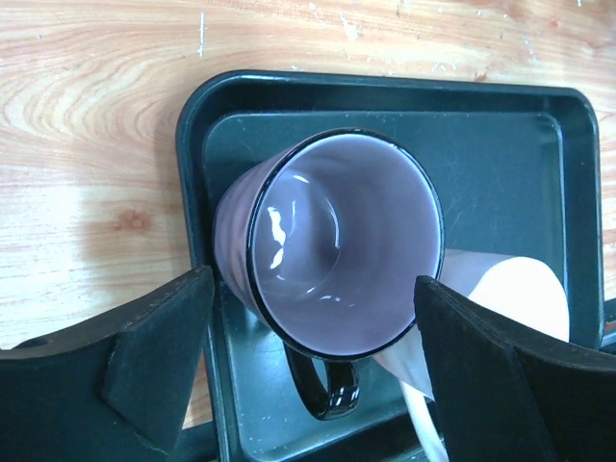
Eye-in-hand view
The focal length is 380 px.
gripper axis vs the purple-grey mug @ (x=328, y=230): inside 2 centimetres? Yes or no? no
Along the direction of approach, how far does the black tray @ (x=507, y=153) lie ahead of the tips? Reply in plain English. The black tray @ (x=507, y=153) lies ahead of the gripper tips, along the gripper axis, by 0.166 metres.
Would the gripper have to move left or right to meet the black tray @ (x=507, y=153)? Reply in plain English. Aligning the TCP with the black tray @ (x=507, y=153) requires a shift to the right.
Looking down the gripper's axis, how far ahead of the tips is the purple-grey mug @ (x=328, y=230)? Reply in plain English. The approach-axis offset between the TCP and the purple-grey mug @ (x=328, y=230) is 0.066 metres.
